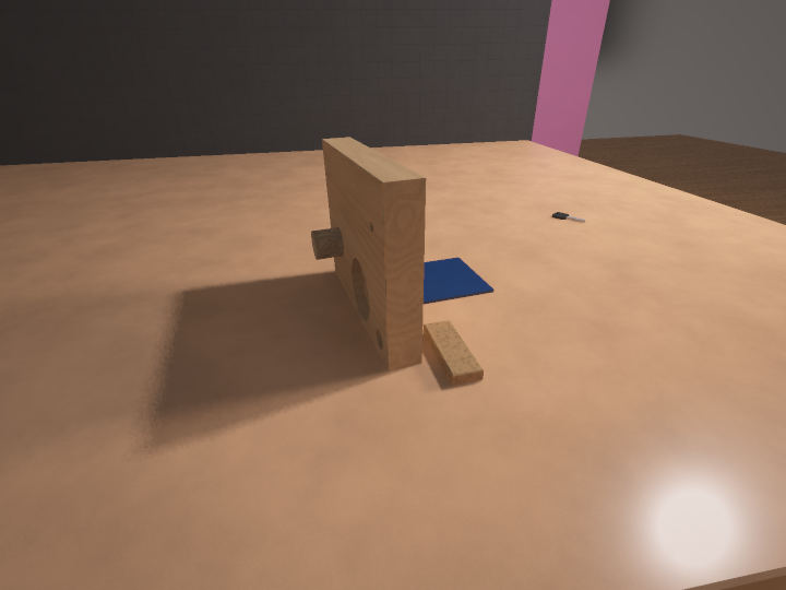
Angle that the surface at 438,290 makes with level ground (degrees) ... 0
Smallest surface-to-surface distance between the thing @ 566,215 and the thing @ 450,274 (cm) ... 20
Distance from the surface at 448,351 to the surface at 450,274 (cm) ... 13
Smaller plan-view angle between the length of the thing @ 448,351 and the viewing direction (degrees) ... 13
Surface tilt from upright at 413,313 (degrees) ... 0
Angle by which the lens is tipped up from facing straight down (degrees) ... 60
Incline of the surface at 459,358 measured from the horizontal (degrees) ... 0
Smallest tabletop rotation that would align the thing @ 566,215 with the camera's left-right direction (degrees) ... 46
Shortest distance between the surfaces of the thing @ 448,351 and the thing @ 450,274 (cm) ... 4
